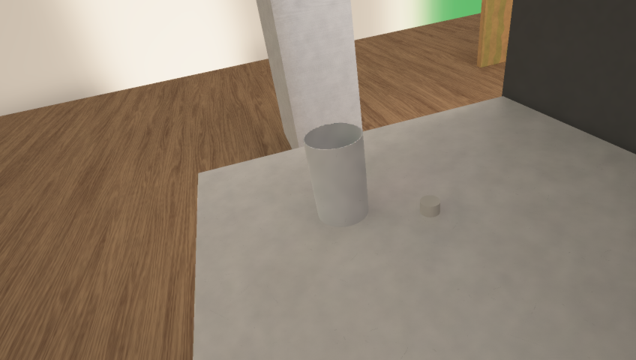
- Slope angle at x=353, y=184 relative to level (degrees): 89
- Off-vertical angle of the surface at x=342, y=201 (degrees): 1
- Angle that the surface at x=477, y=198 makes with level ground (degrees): 0
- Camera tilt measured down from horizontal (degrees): 32
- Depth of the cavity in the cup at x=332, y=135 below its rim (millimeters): 135
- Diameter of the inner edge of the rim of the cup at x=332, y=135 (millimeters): 85
